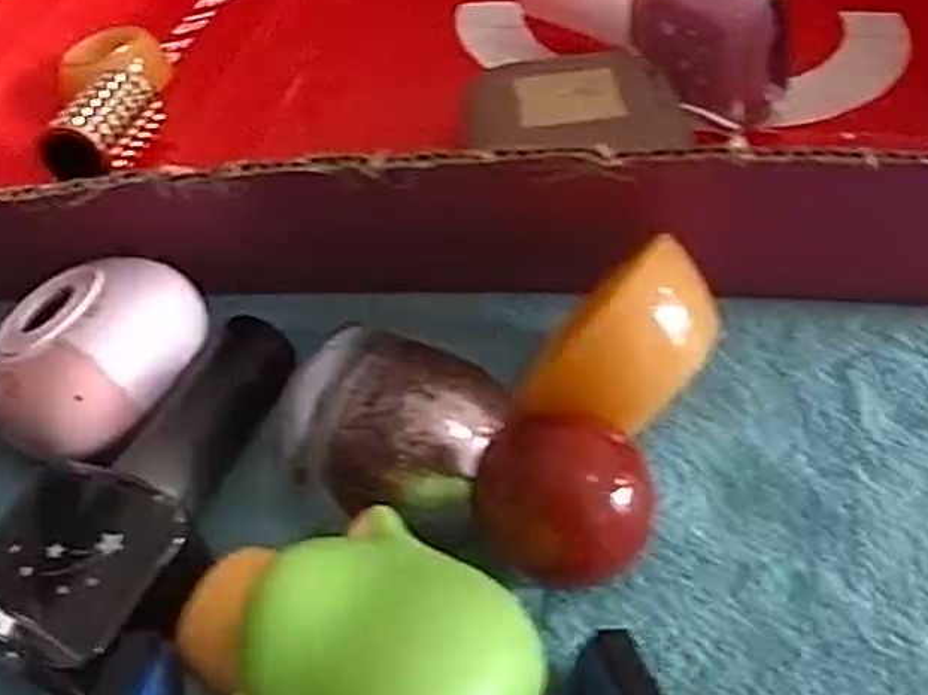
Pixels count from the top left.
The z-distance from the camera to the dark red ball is 12.3 centimetres.
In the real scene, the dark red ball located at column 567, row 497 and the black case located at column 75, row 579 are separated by 7.4 centimetres, point to point.
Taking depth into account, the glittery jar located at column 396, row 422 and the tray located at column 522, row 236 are 4.8 centimetres apart.
